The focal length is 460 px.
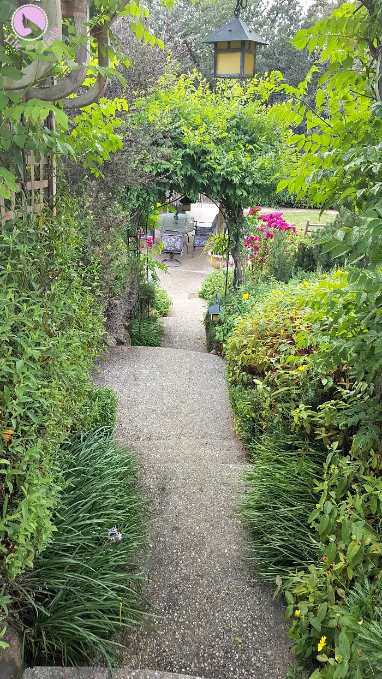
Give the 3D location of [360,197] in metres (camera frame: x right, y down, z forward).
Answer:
(0.64, -0.54, 1.74)

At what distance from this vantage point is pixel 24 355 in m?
1.44

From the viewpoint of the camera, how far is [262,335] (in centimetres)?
330

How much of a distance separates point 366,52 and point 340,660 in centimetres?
240

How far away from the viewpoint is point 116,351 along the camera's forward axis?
4.93 meters

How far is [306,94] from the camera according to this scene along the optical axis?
197 centimetres

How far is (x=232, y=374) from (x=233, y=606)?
1.89 m

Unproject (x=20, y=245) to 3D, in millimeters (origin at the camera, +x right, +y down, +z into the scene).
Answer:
(-585, -323, 1578)

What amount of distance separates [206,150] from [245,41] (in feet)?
3.82

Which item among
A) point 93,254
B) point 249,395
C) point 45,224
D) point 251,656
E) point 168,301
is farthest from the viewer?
point 168,301

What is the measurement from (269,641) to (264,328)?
1969mm

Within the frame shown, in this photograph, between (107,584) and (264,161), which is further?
(264,161)

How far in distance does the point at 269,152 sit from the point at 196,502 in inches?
170

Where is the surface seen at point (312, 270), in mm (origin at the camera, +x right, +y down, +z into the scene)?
(1691, -949, 6375)

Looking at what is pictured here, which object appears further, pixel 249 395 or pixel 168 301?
pixel 168 301

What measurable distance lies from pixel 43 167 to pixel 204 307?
6737mm

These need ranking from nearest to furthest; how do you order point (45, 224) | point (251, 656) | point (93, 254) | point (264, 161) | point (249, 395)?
point (251, 656), point (45, 224), point (249, 395), point (93, 254), point (264, 161)

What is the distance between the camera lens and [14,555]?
1356 millimetres

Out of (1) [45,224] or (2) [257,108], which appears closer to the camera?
(1) [45,224]

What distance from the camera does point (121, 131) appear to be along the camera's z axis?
4547 mm

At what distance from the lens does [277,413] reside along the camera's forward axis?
2.63 m

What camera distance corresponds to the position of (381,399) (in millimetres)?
2014

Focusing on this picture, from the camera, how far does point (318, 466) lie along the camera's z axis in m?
2.25
